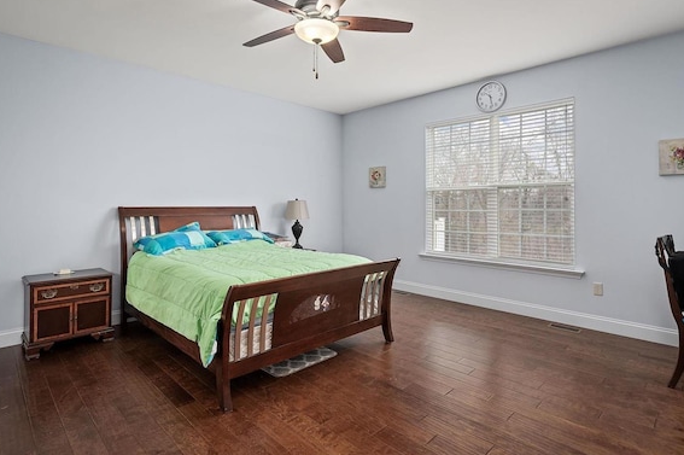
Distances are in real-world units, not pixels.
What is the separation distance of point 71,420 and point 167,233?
2113 millimetres

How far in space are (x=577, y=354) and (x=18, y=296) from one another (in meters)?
4.87

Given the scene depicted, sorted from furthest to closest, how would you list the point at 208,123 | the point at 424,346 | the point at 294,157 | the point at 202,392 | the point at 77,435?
the point at 294,157 > the point at 208,123 > the point at 424,346 > the point at 202,392 > the point at 77,435

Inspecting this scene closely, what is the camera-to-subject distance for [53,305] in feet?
10.6

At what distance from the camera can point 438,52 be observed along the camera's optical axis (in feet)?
12.0

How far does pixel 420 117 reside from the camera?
5.13 m

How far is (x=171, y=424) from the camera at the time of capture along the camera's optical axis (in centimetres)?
216

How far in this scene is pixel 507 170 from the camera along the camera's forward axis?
432 centimetres

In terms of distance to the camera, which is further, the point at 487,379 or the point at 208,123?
the point at 208,123

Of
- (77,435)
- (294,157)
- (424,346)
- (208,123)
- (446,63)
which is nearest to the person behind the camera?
(77,435)

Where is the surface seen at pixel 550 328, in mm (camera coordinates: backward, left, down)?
(-3728, -2067, 1003)

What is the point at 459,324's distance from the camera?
154 inches

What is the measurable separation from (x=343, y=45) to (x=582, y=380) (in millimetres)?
3337

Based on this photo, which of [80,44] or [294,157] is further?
[294,157]

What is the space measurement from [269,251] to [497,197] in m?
2.68

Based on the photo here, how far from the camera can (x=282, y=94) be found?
16.8 feet

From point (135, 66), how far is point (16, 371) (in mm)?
3032

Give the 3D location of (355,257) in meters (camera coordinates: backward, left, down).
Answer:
(-3.39, -0.12, 0.27)

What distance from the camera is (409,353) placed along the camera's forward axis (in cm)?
317

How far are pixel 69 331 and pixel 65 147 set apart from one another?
172cm

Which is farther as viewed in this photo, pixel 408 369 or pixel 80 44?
pixel 80 44

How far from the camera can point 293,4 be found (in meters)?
2.83

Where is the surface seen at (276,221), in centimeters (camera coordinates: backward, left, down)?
(-541, 92, -8)
